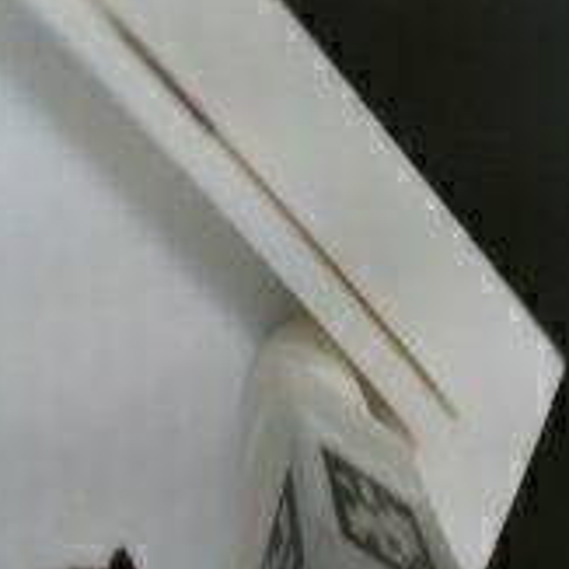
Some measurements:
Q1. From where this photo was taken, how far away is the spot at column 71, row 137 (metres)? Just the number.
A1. 0.139

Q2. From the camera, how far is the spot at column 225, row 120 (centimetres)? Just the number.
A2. 11.7

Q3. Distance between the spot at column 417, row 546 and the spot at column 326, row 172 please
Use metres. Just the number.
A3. 0.054

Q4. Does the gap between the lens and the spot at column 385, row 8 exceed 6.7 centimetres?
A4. Yes

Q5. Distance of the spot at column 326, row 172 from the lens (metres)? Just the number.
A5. 0.120

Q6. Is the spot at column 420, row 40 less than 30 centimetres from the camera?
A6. Yes

